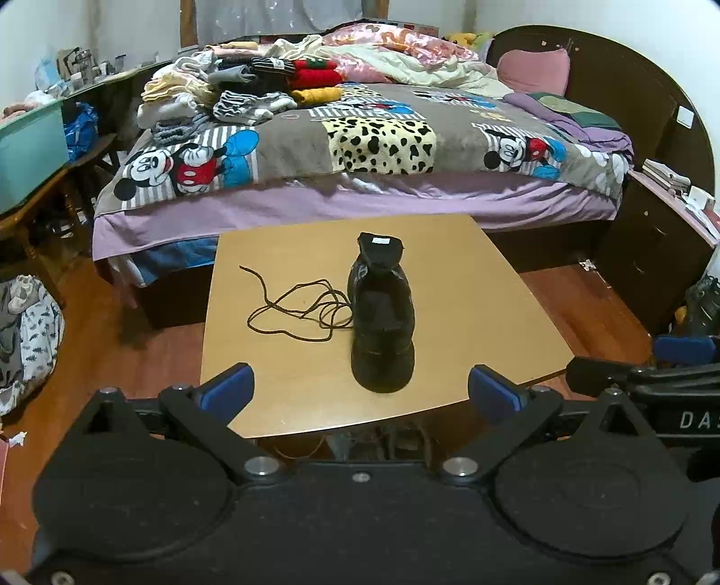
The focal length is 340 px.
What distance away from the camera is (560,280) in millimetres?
1172

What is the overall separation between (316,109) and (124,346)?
0.919 m

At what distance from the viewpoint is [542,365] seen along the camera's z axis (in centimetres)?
50.8

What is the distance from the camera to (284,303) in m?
0.579

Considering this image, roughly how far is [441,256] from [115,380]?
93.8cm

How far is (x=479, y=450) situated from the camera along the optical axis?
65 millimetres

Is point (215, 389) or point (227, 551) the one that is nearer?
point (227, 551)

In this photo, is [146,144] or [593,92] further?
[593,92]

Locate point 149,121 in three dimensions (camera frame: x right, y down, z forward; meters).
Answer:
(-0.524, -0.415, 0.631)

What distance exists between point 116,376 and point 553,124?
1.821 metres

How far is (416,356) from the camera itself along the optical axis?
1.687ft

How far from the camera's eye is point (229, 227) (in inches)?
30.28

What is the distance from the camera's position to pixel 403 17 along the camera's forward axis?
1.972 m

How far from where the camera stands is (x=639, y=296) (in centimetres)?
100.3

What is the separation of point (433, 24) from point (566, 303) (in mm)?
2415

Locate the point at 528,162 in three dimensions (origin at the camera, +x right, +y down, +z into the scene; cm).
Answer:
(53.0, -40.2, 91.7)

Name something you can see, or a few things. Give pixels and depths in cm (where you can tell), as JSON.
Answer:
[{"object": "dark nightstand", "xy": [666, 252]}, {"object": "bed", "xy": [383, 149], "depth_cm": 79.3}, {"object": "small wooden table", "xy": [473, 306], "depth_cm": 60.4}, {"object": "black shoe", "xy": [381, 324]}, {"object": "dark lace", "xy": [297, 311]}, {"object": "floor", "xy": [83, 353], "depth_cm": 79.0}]
